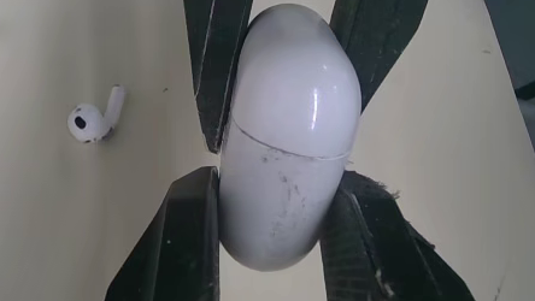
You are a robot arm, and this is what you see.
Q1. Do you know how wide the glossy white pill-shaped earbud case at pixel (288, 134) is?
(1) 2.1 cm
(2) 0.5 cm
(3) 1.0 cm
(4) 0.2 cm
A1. 1

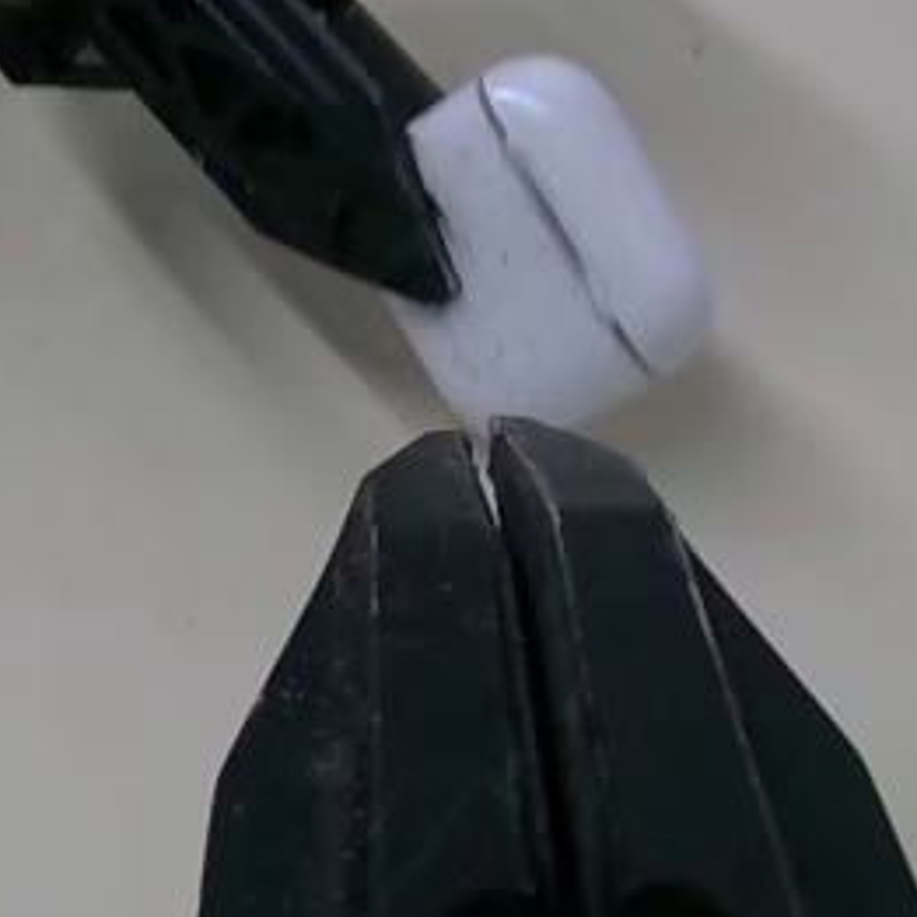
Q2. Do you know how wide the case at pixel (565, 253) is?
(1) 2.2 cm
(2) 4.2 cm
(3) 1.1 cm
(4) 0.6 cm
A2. 2

